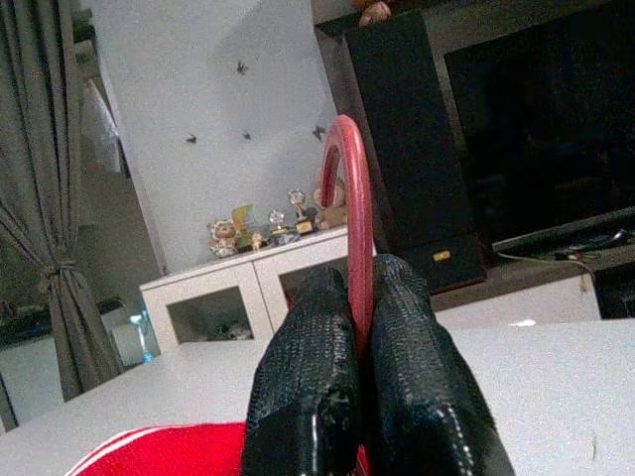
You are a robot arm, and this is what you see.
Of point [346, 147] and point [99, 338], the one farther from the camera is point [99, 338].
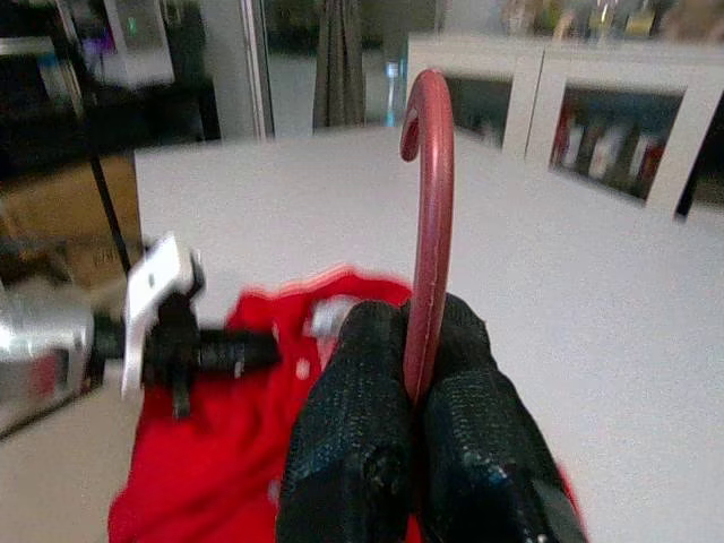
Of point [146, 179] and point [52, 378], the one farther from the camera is point [146, 179].
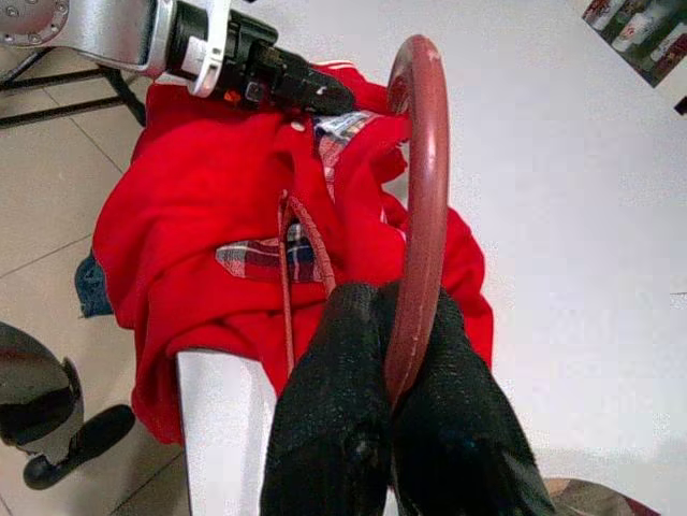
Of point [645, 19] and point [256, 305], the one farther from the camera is point [645, 19].
